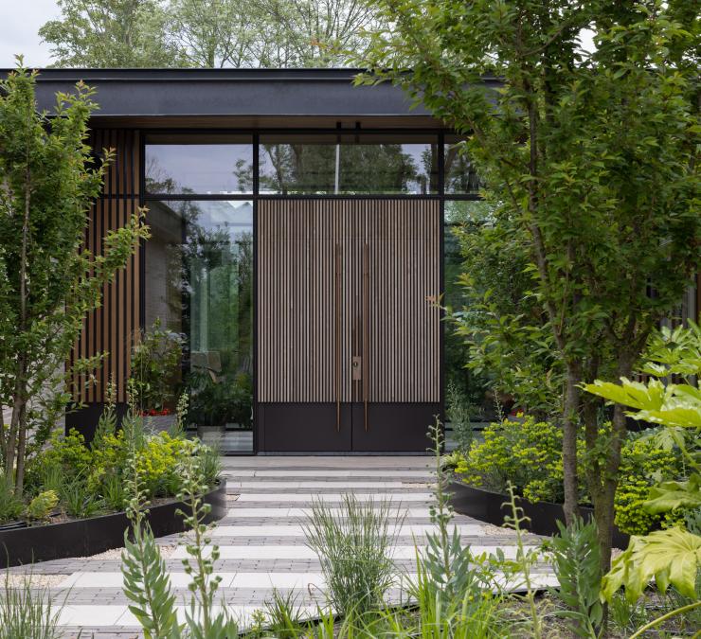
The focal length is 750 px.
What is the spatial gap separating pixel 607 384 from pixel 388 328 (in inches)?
293

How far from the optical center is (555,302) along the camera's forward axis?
10.2 ft

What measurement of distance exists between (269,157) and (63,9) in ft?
51.7

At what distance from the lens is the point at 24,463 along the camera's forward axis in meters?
5.48

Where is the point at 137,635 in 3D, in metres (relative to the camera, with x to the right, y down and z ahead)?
(-1.01, 1.51, 3.59)

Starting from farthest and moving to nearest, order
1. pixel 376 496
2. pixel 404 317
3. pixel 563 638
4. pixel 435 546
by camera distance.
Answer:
pixel 404 317 > pixel 376 496 > pixel 563 638 > pixel 435 546

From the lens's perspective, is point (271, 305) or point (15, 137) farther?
point (271, 305)

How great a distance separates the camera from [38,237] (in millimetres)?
5504

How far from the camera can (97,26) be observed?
21.7 metres

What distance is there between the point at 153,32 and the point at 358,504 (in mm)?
18927

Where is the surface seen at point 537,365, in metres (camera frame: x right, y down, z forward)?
(0.80, 0.20, 3.21)

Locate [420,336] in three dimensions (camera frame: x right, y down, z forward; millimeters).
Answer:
(860, 211, 9312)

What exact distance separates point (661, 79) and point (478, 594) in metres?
2.01

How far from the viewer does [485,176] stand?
11.8ft

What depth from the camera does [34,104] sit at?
217 inches

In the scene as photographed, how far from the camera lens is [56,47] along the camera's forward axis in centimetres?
2178

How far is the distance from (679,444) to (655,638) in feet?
5.00

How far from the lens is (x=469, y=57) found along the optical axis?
303 cm

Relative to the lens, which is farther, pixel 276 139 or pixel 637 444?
pixel 276 139

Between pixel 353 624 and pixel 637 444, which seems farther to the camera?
pixel 637 444

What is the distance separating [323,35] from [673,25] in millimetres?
18380

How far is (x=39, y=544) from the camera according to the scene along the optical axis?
4.86 m

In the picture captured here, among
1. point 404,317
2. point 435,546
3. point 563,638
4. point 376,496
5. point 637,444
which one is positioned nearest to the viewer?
point 435,546
